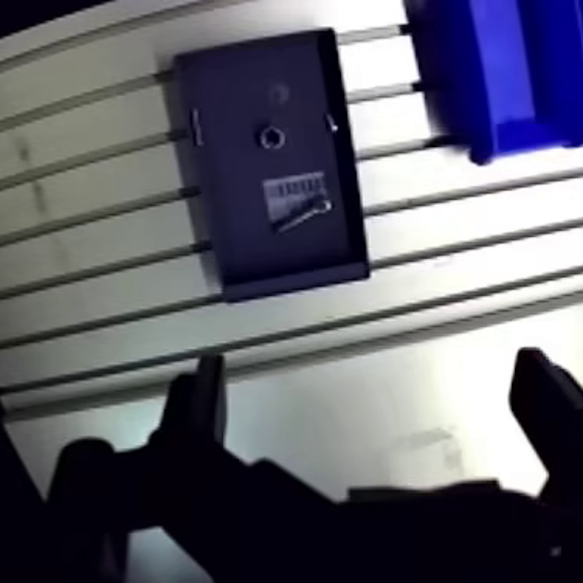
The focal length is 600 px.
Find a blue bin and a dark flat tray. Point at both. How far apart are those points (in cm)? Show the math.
Blue bin: at (514, 79), depth ≈ 46.1 cm
Dark flat tray: at (231, 169), depth ≈ 48.1 cm
Difference in the image plane ≈ 25.8 cm
Depth difference = 48.1 − 46.1 = 2.0 cm
Total distance = √(difference in the image plane² + depth difference²) = √(25.8² + 2.0²) = 25.9 cm
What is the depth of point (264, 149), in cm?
47.6
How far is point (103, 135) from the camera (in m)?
0.472
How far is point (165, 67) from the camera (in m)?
0.451
